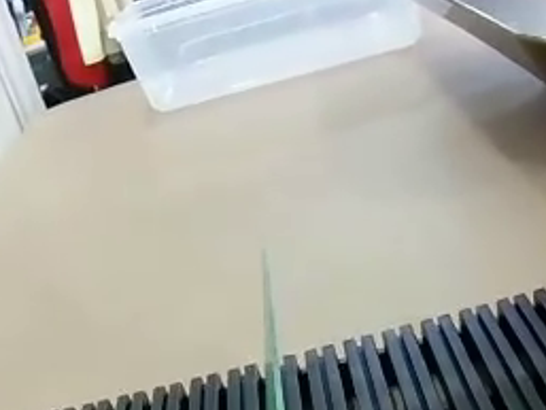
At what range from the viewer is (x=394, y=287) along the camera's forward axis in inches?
14.35

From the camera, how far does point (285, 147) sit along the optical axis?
1.935ft

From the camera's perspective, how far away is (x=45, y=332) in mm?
417

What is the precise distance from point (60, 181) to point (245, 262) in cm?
30.5

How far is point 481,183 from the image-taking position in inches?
17.58

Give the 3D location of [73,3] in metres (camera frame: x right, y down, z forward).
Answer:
(-0.530, -0.549, 1.969)

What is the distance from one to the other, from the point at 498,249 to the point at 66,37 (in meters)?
1.90

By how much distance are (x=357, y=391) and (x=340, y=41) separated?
551mm

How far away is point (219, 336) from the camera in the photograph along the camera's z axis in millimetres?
364

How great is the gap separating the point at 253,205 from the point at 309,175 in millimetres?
47

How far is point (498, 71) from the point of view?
2.097ft

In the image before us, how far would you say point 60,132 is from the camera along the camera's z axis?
85.2cm

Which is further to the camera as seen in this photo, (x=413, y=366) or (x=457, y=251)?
(x=457, y=251)

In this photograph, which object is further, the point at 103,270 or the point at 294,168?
the point at 294,168

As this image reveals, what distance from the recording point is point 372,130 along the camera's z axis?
0.58 metres

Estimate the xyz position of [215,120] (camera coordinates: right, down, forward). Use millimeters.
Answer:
(-53, -80, 714)

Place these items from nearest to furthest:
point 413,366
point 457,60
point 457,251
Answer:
point 413,366, point 457,251, point 457,60

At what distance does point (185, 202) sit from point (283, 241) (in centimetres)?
12.1

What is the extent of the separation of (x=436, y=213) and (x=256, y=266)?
10.6 cm

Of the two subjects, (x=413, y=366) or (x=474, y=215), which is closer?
(x=413, y=366)

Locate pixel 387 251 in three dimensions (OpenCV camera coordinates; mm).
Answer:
(60, 24, 399)

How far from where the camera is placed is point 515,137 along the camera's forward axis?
1.629 feet

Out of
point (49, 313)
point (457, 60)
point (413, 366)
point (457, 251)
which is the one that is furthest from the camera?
point (457, 60)
